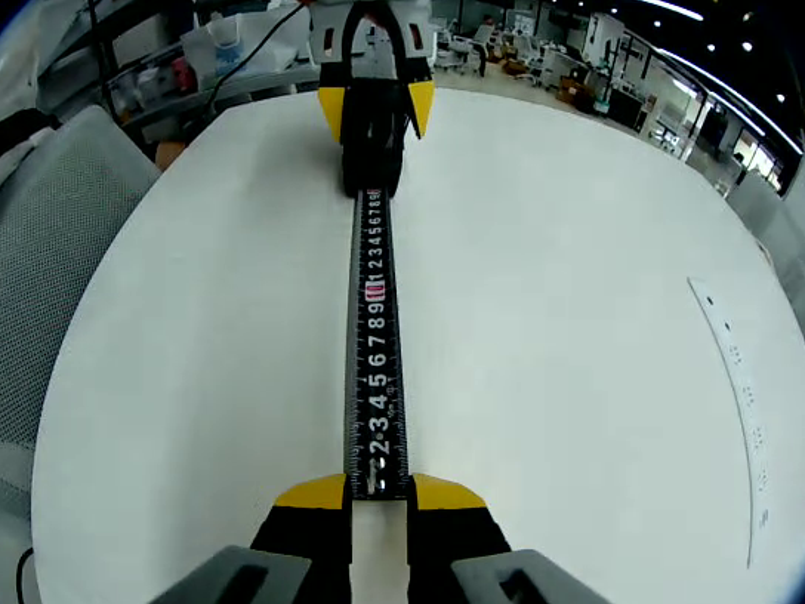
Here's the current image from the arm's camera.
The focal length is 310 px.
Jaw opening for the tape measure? 0.9 inches
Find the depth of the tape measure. 4.6 inches
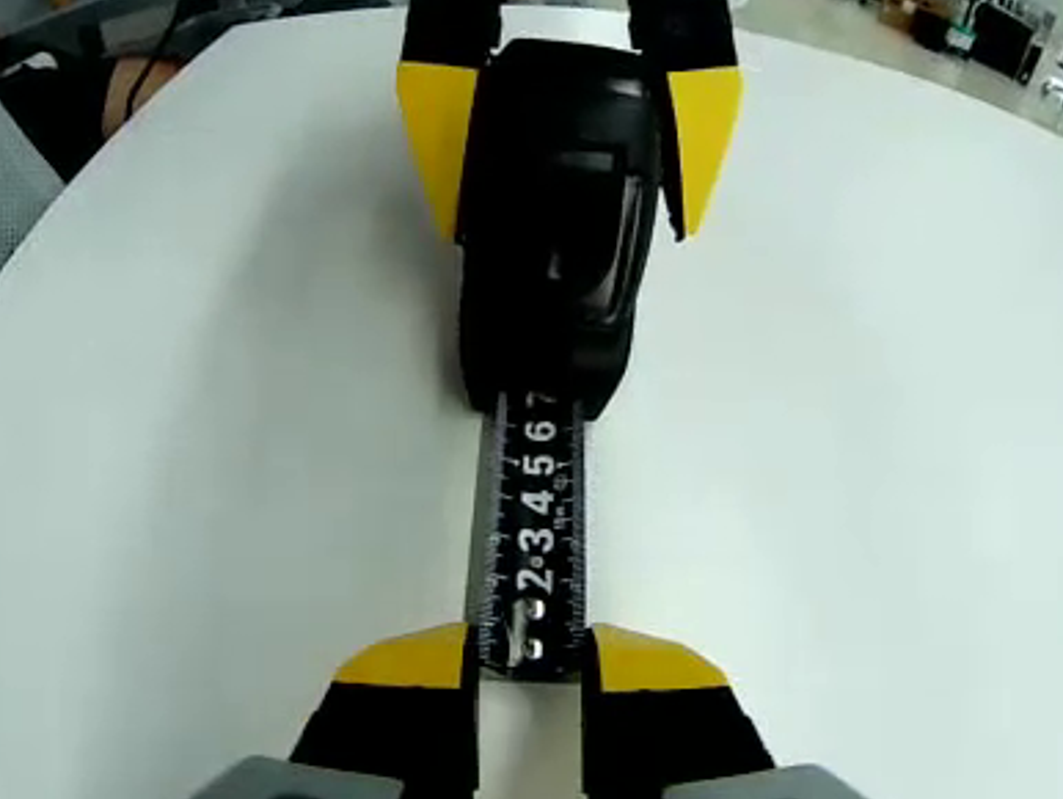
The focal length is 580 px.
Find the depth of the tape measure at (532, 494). 5.3 inches
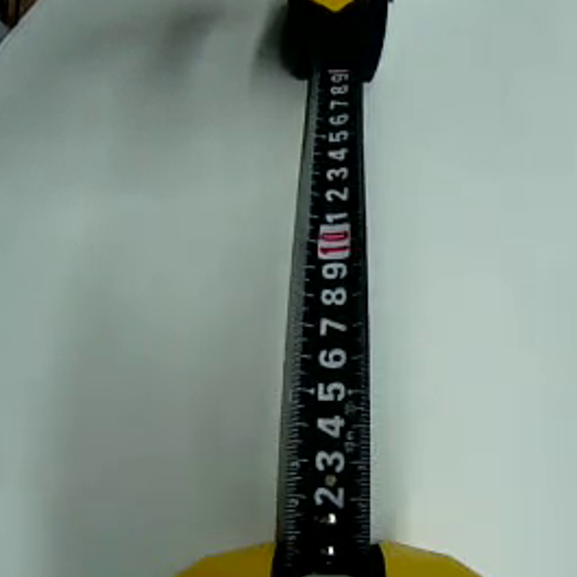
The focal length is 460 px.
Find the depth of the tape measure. 4.6 inches
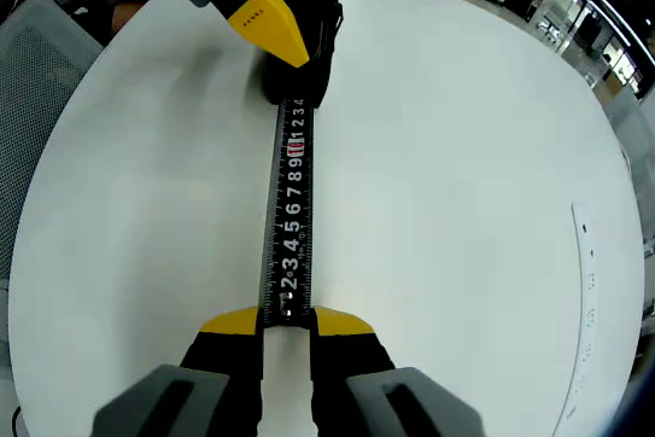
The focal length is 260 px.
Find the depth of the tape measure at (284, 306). 4.4 inches
